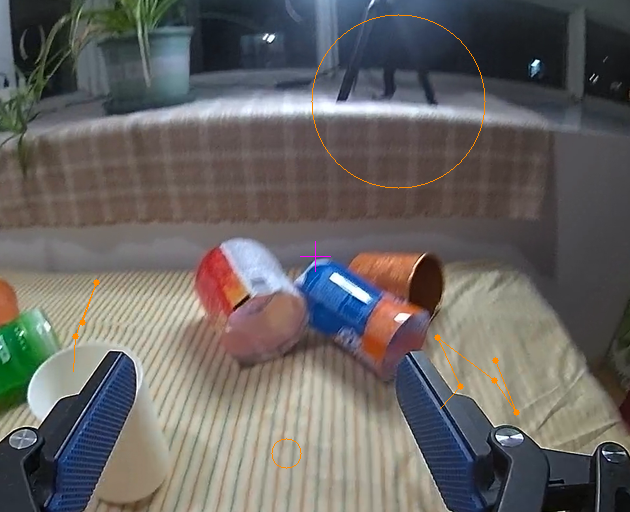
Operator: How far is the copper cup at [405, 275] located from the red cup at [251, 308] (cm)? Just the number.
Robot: 14.0
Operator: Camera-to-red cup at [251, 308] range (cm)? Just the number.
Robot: 31.5
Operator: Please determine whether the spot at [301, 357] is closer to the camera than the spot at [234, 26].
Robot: Yep
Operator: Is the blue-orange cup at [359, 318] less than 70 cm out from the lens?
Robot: Yep
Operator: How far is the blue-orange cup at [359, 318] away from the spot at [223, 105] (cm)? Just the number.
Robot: 32.3
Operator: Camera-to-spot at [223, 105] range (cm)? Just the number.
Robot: 47.8
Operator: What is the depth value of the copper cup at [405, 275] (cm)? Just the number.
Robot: 35.6
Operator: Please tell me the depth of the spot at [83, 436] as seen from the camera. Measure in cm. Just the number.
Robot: 7.1
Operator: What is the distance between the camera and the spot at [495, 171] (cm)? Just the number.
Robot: 45.8
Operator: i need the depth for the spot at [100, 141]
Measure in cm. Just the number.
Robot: 42.3
